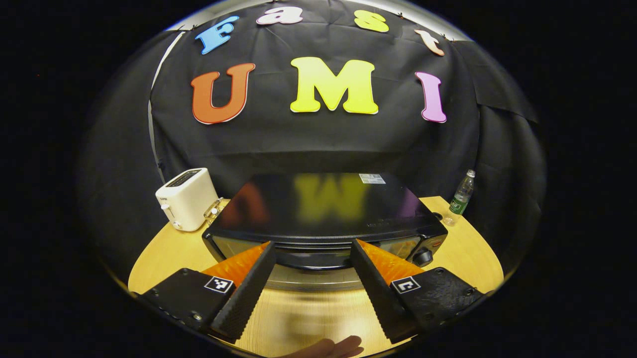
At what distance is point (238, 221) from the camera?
17.3 centimetres

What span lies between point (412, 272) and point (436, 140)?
75.0cm

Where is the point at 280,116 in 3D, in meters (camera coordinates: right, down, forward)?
(-0.131, -0.276, 0.520)

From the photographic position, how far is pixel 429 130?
1.764 ft

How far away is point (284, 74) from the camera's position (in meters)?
0.45

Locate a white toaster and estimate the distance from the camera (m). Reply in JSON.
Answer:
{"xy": [186, 199], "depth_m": 0.327}

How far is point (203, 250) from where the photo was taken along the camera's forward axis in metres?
0.30

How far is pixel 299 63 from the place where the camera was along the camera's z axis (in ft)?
1.41

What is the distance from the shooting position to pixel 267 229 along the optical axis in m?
0.16

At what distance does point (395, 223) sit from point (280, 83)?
602 mm

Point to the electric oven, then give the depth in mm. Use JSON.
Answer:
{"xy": [326, 221], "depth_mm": 178}

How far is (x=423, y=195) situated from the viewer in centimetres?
68.4

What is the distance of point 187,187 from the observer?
0.34 m

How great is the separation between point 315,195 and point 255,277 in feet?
0.54

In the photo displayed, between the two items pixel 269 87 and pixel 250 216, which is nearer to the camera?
pixel 250 216

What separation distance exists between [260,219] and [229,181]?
21.00 inches

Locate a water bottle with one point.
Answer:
[461, 198]

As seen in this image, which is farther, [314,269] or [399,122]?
[399,122]

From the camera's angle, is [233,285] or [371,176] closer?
[233,285]

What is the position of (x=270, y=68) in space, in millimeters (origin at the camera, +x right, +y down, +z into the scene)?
(-175, -492, 433)
